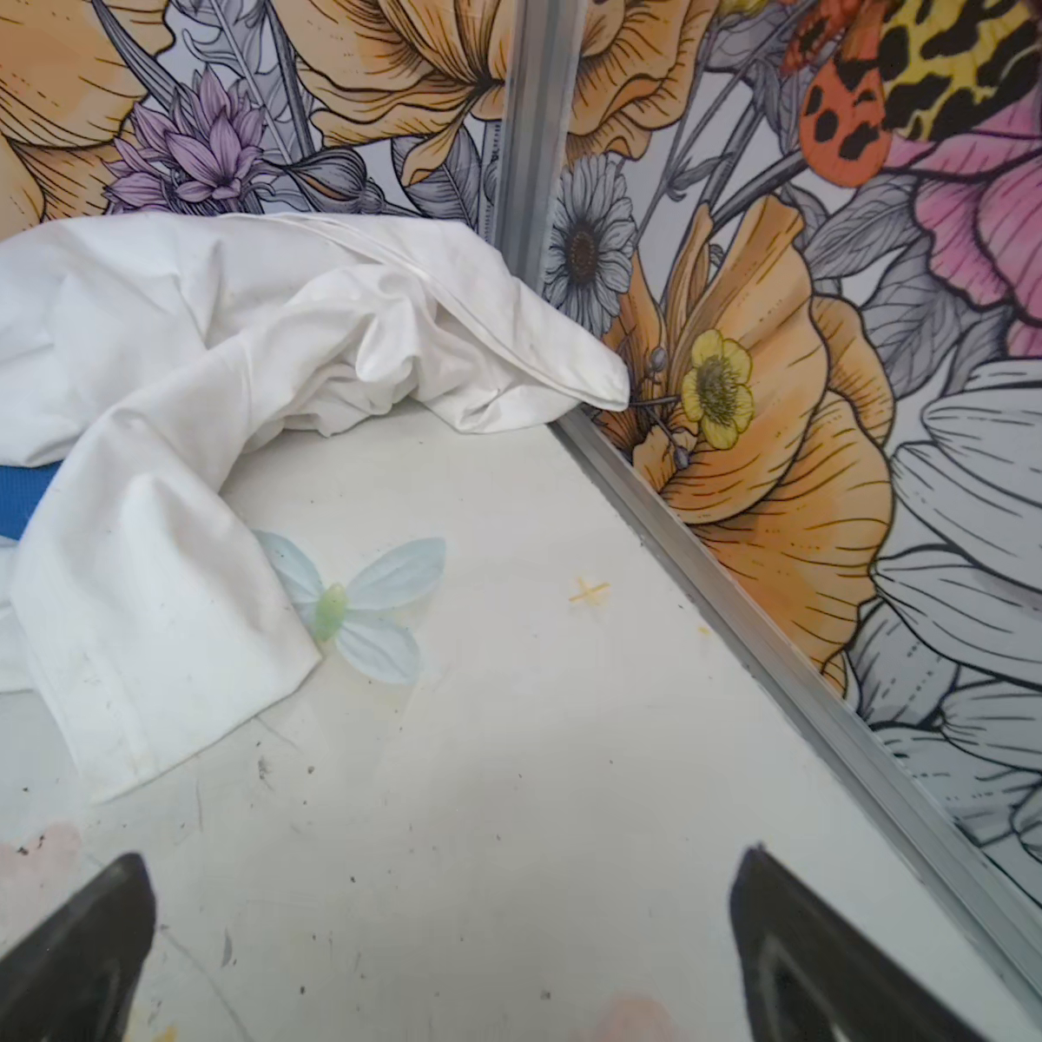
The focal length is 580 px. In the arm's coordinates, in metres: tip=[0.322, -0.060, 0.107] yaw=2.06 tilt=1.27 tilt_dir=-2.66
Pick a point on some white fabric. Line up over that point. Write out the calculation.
White fabric: pixel (135, 341)
Where the gripper would land: (423, 1015)
Error right in the picture: about -0.129 m
Error up in the picture: about 0.205 m
Picture right, in the arm's axes = (cos(yaw), sin(yaw)) = (cos(2.06), sin(2.06)) = (-0.470, 0.883)
Picture up, in the arm's axes = (-sin(yaw), cos(yaw)) = (-0.883, -0.470)
Move = error right * picture right + error up * picture up = -0.129 * (-0.470, 0.883) + 0.205 * (-0.883, -0.470) = (-0.120, -0.210) m
New position = tip + move = (0.322, -0.060) + (-0.120, -0.210) = (0.202, -0.270) m
Distance to move = sqrt((-0.120)^2 + (-0.210)^2) = 0.242 m
Lined up before moving (within 0.02 m)? 0.242 >= 0.02, so no
